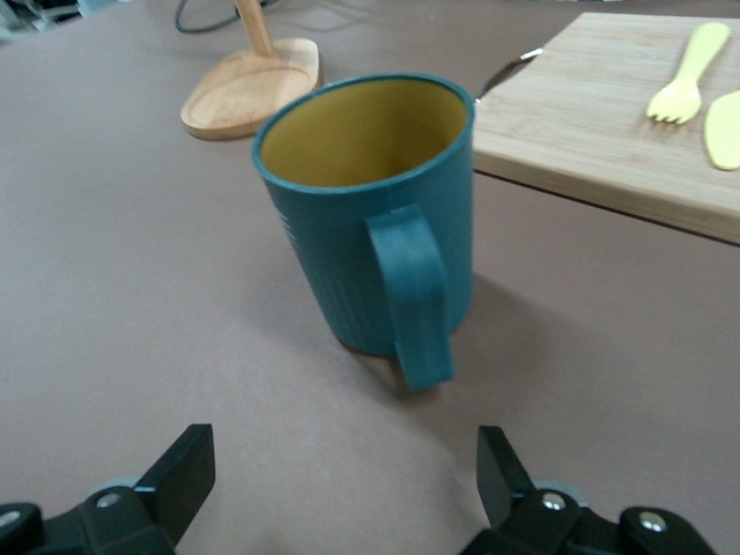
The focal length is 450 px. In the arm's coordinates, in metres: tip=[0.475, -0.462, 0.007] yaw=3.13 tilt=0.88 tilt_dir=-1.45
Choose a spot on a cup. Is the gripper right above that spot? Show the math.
Cup: pixel (363, 162)
Where the gripper would land: (354, 468)
Error right in the picture ≈ 0.016 m
Error up in the picture ≈ 0.119 m
Picture right, in the arm's axes = (cos(yaw), sin(yaw)) = (cos(3.13), sin(3.13)) = (-1.000, 0.012)
Picture up, in the arm's axes = (-sin(yaw), cos(yaw)) = (-0.012, -1.000)
Move = error right × picture right + error up × picture up = 0.016 × (-1.000, 0.012) + 0.119 × (-0.012, -1.000) = (-0.017, -0.119) m
Goal = tip + move = (0.475, -0.462) + (-0.017, -0.119) = (0.458, -0.581) m
Distance to move = √((-0.017)² + (-0.119)²) = 0.120 m
Lined up (within 0.02 m)? 0.120 ≥ 0.02, so no
